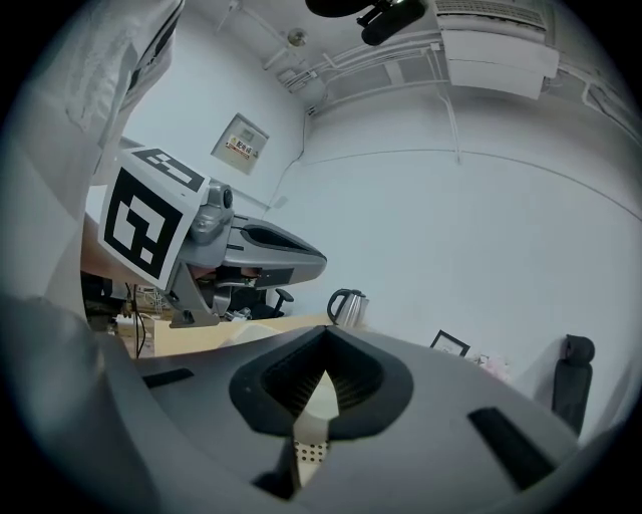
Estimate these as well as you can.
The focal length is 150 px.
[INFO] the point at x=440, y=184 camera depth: 82 centimetres.
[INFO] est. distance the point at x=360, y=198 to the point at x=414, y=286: 78 centimetres.
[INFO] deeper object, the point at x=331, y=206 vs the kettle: The point at x=331, y=206.
